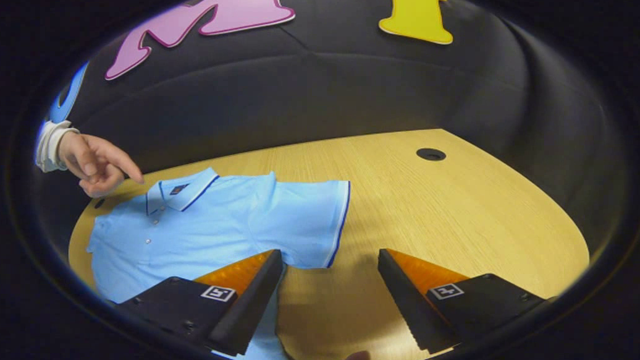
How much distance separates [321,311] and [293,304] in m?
0.026

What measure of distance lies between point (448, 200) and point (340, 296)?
200 mm

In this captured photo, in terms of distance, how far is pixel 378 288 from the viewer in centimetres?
13.0

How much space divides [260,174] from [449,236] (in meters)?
0.311

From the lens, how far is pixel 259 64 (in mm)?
248

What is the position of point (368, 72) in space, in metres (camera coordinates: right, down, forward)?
(0.091, -0.240, 0.294)

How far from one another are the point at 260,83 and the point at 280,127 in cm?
12.7

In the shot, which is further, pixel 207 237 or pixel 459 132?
pixel 459 132

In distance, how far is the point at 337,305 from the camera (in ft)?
0.398

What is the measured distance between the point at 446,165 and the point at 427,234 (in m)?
0.195

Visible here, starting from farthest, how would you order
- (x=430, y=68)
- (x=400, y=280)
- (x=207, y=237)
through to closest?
(x=430, y=68) → (x=207, y=237) → (x=400, y=280)

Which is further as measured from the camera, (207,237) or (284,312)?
(207,237)

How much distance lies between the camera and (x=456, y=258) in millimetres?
133

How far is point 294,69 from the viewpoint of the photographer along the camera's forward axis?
10.82 inches

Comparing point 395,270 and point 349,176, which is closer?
point 395,270

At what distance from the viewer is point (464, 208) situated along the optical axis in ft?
0.630

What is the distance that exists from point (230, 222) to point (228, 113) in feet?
0.848

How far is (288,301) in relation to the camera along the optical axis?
12.8cm

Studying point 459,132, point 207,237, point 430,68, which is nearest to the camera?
point 207,237

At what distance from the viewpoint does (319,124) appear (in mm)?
401

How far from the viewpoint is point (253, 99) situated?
317 millimetres

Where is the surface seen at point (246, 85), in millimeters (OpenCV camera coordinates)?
(-139, -200, 284)

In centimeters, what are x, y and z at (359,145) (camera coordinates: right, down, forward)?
(8.4, -8.4, 38.6)
